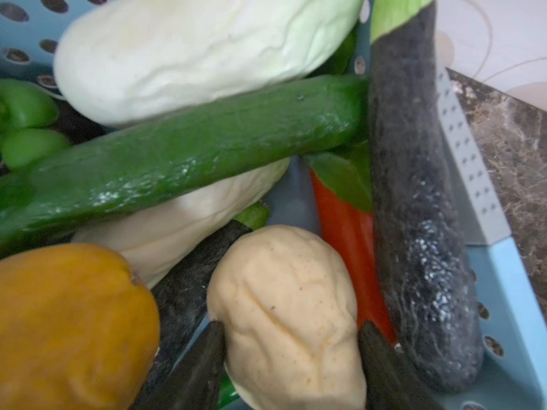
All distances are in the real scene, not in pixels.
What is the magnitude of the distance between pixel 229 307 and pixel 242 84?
0.077 m

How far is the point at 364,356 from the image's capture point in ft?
0.274

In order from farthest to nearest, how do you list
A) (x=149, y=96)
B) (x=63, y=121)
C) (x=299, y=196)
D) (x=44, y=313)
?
1. (x=299, y=196)
2. (x=63, y=121)
3. (x=149, y=96)
4. (x=44, y=313)

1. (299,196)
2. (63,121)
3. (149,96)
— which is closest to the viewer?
(149,96)

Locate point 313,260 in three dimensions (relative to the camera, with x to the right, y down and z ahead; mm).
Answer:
(15, 19, 85)

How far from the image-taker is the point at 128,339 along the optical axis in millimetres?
78

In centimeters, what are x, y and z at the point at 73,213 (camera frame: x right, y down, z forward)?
(-7.0, 0.3, 8.6)

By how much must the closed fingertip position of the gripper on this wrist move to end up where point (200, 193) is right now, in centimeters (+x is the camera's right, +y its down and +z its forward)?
(-3.8, -5.6, 1.1)

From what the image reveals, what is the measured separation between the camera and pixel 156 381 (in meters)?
0.114

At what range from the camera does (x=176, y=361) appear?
0.124 metres

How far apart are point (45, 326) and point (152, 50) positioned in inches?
3.32

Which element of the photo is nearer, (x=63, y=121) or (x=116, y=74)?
(x=116, y=74)

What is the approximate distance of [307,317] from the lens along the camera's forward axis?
0.248 feet

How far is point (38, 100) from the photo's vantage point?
0.105m

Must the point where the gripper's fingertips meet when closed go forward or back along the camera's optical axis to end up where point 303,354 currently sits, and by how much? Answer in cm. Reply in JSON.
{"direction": "back", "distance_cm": 2.2}

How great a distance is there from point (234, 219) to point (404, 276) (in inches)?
3.47

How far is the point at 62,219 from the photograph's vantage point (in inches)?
3.40

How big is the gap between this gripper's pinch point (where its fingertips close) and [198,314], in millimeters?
57

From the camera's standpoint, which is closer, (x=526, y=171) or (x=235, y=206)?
(x=235, y=206)

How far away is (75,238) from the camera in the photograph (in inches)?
3.97

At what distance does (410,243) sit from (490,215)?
33mm

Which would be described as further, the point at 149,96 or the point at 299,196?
the point at 299,196

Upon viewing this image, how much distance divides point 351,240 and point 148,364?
0.100 m

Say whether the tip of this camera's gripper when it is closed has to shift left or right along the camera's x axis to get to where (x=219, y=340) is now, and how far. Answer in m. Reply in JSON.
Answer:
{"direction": "left", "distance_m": 0.025}

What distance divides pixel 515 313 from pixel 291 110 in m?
0.109

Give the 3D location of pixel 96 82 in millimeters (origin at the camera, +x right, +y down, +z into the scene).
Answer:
(-64, -42, 89)

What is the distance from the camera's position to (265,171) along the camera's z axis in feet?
0.379
